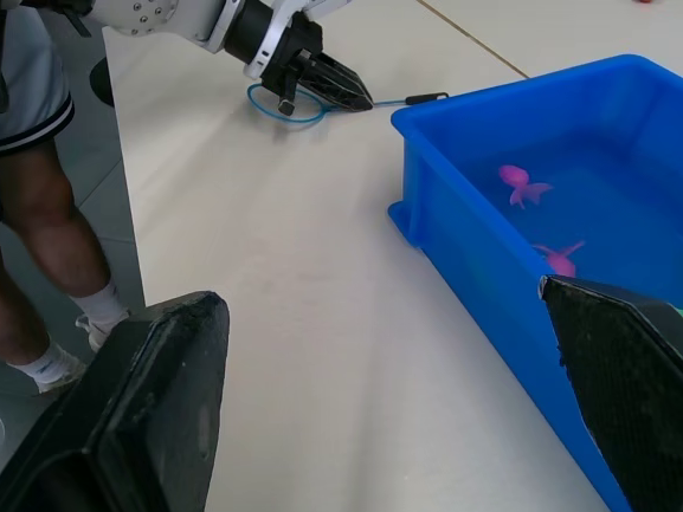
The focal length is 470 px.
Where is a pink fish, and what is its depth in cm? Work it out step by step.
Pixel: (514, 176)
Edge pixels: (499, 176), (539, 200)
Span in the image = √((539 - 499)² + (200 - 176)²) = 47 px
True span ≈ 3.2 cm
Depth = focal length × true span / span in the image = 470 × 3.2 / 47 = 32.0 cm
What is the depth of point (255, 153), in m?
0.395
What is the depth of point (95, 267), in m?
0.911
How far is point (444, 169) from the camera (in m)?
0.237
